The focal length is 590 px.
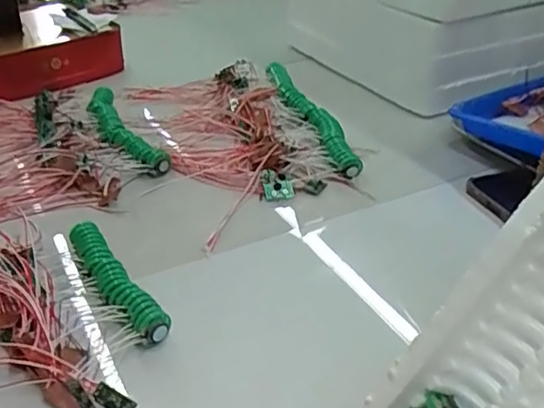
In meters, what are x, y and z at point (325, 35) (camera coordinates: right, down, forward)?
(0.082, -0.266, 0.942)

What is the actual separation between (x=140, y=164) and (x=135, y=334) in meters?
0.258

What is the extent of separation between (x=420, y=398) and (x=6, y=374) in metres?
0.293

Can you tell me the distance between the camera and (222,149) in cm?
68.9

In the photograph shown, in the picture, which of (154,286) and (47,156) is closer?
(154,286)

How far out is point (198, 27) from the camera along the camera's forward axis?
1.192 metres

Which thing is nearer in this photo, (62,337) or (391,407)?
(391,407)

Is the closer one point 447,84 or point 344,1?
point 447,84

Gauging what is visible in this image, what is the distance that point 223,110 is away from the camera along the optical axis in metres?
0.741

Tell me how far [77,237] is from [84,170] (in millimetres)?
134

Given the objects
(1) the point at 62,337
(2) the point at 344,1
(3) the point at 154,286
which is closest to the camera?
(1) the point at 62,337

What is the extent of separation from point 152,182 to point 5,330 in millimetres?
244

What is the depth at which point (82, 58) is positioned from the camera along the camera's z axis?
0.847m

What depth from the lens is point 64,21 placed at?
90.6cm

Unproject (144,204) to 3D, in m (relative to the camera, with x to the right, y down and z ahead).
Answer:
(-0.132, 0.001, 0.599)

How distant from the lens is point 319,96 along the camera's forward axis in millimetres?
890

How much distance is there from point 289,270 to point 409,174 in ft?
0.778

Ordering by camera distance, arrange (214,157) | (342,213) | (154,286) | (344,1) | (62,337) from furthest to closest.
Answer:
(344,1), (214,157), (342,213), (154,286), (62,337)

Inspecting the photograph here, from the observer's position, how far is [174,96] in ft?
2.758

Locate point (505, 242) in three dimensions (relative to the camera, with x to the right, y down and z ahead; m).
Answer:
(0.093, 0.016, 0.245)

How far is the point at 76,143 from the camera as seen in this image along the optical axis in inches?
26.75

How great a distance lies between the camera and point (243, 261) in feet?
1.758

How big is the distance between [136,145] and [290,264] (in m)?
0.245
